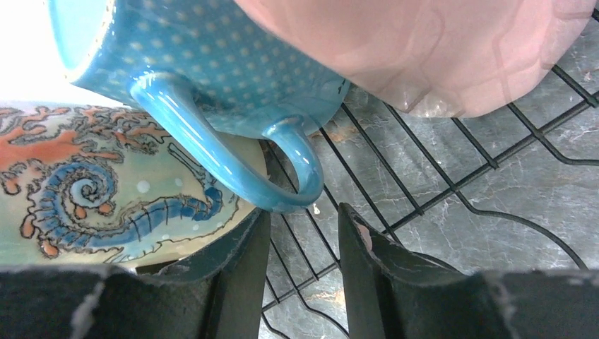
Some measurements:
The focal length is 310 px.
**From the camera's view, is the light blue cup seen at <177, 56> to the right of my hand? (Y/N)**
N.

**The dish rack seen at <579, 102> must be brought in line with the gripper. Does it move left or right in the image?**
Left.

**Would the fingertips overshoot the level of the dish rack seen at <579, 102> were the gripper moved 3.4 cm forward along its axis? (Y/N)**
Y.

